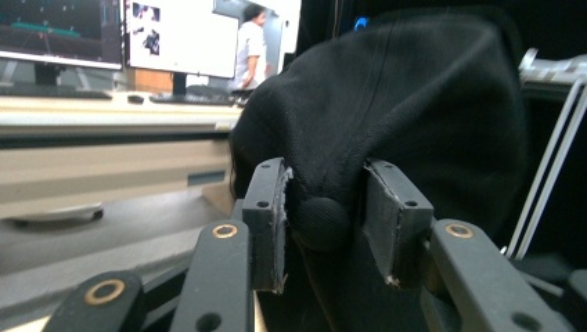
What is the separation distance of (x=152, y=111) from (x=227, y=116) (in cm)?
34.3

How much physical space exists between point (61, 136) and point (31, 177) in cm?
18.5

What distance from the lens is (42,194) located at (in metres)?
1.122

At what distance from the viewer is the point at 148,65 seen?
1707 mm

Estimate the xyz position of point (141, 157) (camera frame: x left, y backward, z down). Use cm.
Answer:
(66.1, -131.2, -3.7)

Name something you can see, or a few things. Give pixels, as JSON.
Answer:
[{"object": "cap", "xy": [416, 111]}]

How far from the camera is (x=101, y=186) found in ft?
4.097

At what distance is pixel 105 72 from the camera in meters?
1.667

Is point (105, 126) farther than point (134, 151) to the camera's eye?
No

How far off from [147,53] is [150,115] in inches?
24.11

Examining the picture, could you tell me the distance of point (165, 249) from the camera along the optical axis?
1437 millimetres

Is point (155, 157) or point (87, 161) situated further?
point (155, 157)

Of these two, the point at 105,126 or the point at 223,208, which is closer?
the point at 105,126

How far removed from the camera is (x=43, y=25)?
52.69 inches

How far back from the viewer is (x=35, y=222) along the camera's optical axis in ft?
4.913

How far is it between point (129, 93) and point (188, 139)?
50.2 cm

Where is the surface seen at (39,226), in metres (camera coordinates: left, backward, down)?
(1.252, -1.471, 0.302)

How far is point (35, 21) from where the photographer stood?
1.317 metres
